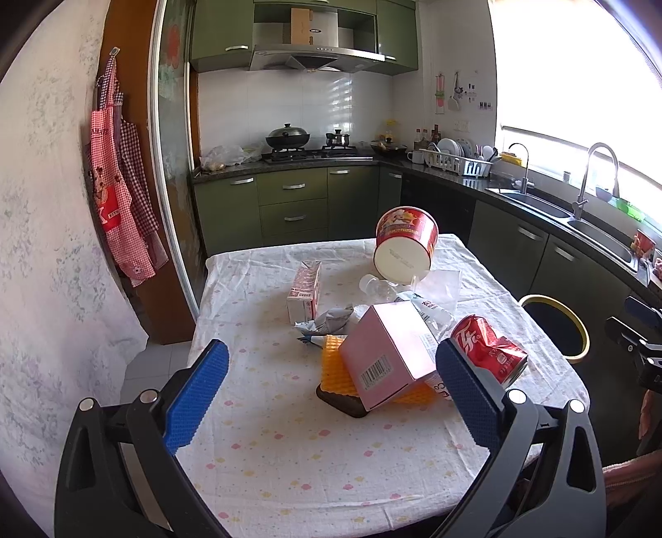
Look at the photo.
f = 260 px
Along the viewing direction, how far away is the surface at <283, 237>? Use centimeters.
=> approx. 167.6 centimeters
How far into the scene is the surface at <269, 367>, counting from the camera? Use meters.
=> approx. 0.315 meters
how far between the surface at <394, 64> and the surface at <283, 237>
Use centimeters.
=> approx. 160.9 centimeters
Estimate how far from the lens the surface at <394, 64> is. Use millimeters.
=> approx. 1423 millimeters
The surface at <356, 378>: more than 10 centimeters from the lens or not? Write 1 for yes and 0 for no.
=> 1
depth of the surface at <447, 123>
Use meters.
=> approx. 1.532 meters
